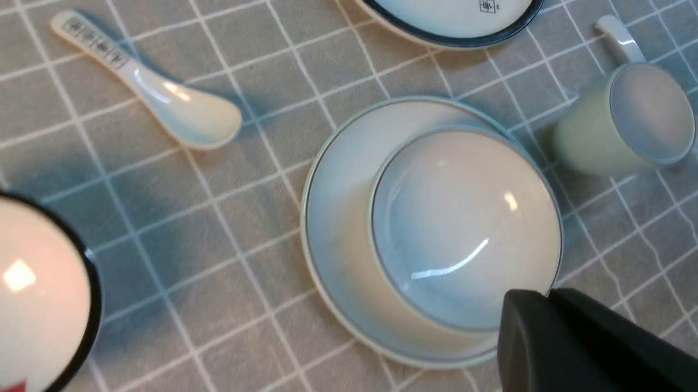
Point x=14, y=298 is 20mm above the table.
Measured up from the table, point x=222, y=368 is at 0mm.
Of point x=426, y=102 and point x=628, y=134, point x=628, y=134 is higher.
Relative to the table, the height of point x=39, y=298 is 25mm.
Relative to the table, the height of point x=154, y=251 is 0mm.
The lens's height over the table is 303mm.
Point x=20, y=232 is 41mm above the table.
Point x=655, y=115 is 66mm above the table.
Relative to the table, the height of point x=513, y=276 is 33mm.
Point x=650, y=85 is 65mm above the table.
